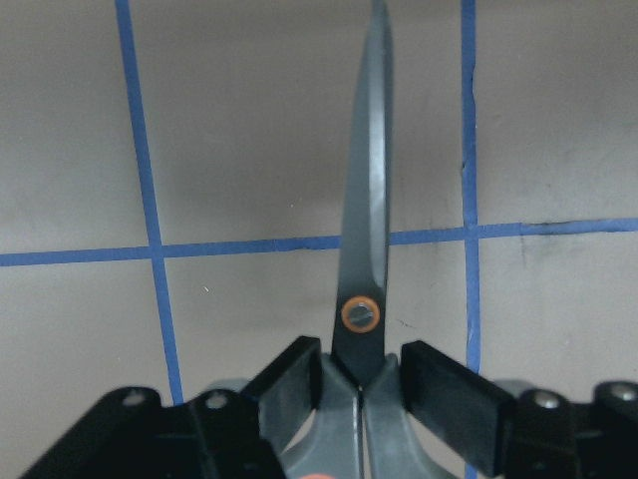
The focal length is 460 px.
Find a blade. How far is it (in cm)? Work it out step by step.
Pixel: (357, 348)
Edge pixels: (346, 192), (388, 193)
Size in the image = √((388 − 346)² + (193 − 192)²) = 42 px
Real size ≈ 1.4 cm
Distance = focal length × real size / size in the image = 460 × 1.4 / 42 = 15.3 cm
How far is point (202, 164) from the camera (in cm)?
33.2
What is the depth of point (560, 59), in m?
0.322
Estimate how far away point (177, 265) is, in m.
0.342
